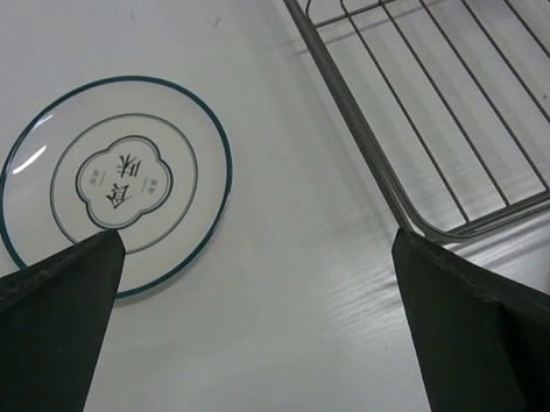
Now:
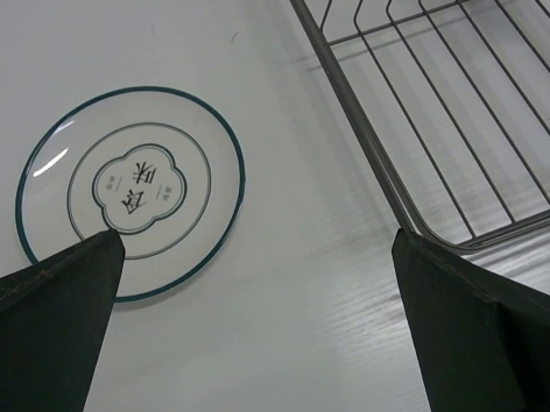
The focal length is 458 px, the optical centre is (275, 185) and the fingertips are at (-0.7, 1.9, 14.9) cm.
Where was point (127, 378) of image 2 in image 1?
[122, 374]
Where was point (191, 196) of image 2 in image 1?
[178, 188]
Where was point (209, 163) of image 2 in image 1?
[194, 153]
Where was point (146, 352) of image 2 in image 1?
[140, 347]
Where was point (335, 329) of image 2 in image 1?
[329, 320]
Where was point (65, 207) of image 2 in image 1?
[49, 204]
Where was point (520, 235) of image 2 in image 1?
[515, 220]
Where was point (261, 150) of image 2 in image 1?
[248, 138]
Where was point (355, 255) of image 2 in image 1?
[347, 243]
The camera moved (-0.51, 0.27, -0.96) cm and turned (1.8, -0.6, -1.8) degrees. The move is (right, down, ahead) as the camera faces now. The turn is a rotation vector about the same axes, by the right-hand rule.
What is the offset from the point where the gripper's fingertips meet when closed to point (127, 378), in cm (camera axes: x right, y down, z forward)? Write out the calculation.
Same point in image 1: (122, 374)
Lens distortion: small
Corrected for the turn = (122, 374) rotated by (-1.8, 0.6, 1.8) degrees = (119, 385)
Parallax in x = 119 − 127 = -8 px, too small to triangulate
Depth by eye ≈ 31.0 cm
Right of the camera ≈ -10.1 cm
Down from the camera ≈ 13.2 cm
Offset = (right, down, depth) − fingertips = (-10.1, 13.2, 31.0) − (-0.7, 1.9, 14.9) = (-9.4, 11.3, 16.1) cm
Between the fingers? no
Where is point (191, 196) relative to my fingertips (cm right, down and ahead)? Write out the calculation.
Same point in image 1: (178, 188)
Lens distortion: small
Corrected for the turn = (178, 188) rotated by (-1.8, 0.6, 1.8) degrees = (183, 199)
Parallax in x = 183 − 191 = -8 px, too small to triangulate
Depth by eye ≈ 35.8 cm
Right of the camera = (x − centre x) × depth / focal length = (191 − 275) × 35.8 / 458 = -6.6 cm
Down from the camera = (y − centre y) × depth / focal length = (196 − 185) × 35.8 / 458 = 0.9 cm
Offset = (right, down, depth) − fingertips = (-6.6, 0.9, 35.8) − (-0.7, 1.9, 14.9) = (-5.9, -1.0, 20.9) cm
Between the fingers? no
